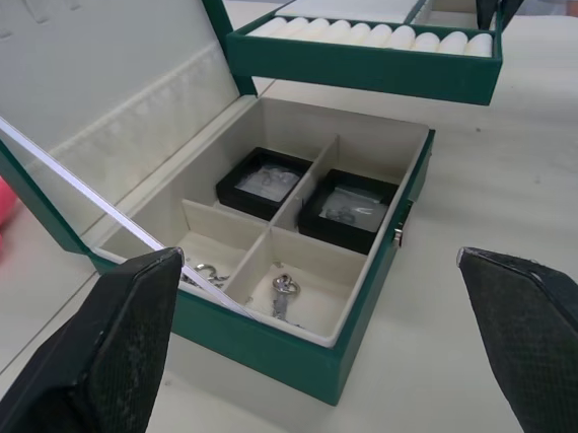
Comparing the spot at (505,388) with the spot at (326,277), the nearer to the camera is the spot at (505,388).
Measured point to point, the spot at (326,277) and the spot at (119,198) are 0.158 m apart.
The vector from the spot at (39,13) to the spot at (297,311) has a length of 0.241 m.
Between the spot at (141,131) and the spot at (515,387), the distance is 0.287 m.
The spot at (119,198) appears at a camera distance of 0.285 m.
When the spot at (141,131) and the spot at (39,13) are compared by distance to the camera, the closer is the spot at (39,13).
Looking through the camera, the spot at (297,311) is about 0.269 m away.
